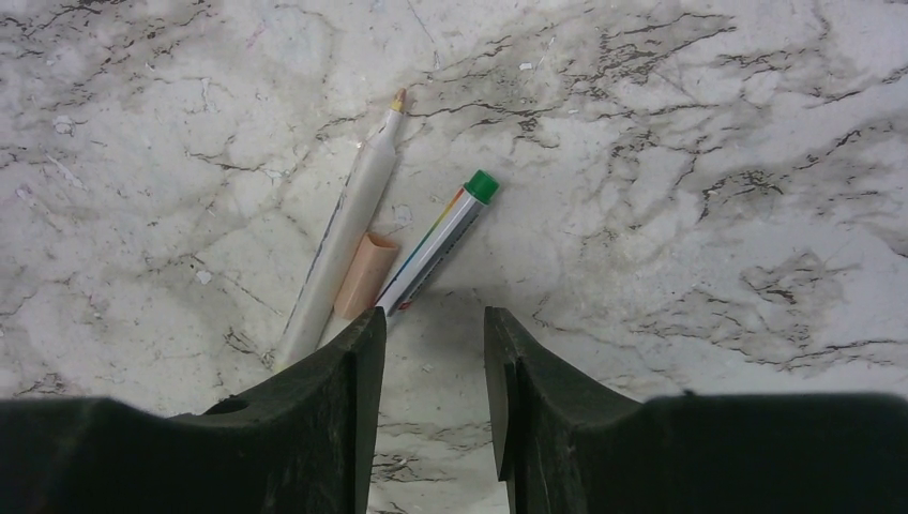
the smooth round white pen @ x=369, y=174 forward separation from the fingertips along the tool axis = 4.1 centimeters
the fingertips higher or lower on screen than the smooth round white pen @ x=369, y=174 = lower
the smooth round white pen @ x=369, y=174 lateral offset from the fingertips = left 2.2 centimeters
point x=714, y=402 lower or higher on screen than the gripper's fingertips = lower
